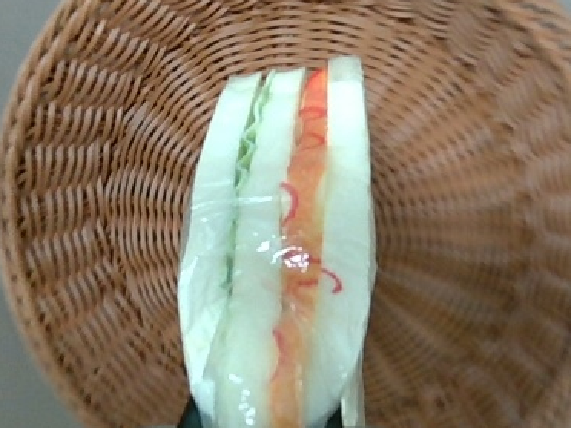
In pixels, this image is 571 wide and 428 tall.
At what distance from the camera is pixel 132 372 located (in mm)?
324

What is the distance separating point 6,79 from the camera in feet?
1.132

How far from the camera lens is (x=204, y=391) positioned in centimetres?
13.9

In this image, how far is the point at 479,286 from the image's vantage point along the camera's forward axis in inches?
11.50

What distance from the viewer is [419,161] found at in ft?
0.951

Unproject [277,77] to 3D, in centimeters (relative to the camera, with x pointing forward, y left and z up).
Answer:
(19.6, 0.3, 4.5)

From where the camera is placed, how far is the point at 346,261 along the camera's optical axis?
15.5 centimetres

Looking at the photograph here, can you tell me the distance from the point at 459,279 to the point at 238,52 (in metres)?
0.159

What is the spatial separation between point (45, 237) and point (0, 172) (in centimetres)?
3.9

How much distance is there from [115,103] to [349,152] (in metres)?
0.181

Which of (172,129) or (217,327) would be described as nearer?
(217,327)

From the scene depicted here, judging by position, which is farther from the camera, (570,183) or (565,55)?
(570,183)

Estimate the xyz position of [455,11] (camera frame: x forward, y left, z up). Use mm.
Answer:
(255, -74, 88)

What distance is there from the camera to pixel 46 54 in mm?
276

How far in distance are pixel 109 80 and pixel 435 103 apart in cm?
16.2

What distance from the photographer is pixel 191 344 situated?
146 millimetres

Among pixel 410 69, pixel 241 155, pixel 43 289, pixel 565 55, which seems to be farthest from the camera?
pixel 43 289

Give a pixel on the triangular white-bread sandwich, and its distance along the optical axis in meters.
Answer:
(277, 293), 0.149 meters
